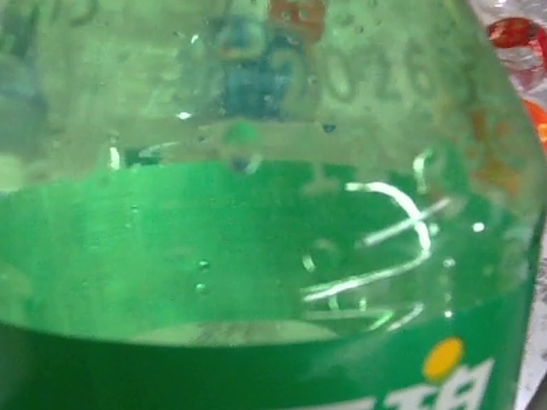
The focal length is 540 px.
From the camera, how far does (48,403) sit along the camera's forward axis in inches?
1.73

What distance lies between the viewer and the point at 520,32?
1.314ft

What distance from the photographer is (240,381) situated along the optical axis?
0.136 feet

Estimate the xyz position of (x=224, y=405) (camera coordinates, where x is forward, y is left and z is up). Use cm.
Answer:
(4.2, 0.4, -1.6)

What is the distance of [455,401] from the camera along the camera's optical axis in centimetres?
4.9

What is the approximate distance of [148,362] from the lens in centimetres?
4.1

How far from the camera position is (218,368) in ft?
0.136

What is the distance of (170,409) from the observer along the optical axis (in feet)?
0.136

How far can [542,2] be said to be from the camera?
0.427m
